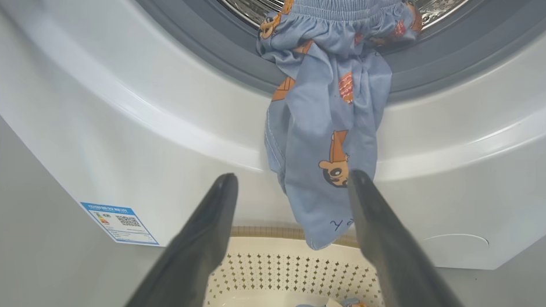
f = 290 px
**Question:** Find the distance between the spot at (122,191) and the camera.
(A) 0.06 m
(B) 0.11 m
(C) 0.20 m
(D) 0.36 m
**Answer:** (D)

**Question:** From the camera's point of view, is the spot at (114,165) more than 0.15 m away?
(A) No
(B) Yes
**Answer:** (B)

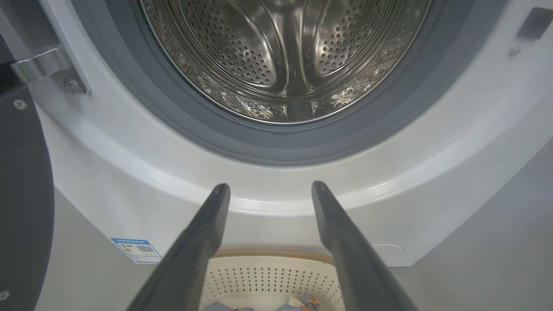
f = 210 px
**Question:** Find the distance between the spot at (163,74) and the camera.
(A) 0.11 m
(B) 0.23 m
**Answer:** (B)

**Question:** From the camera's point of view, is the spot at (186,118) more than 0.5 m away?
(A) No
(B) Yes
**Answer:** (A)

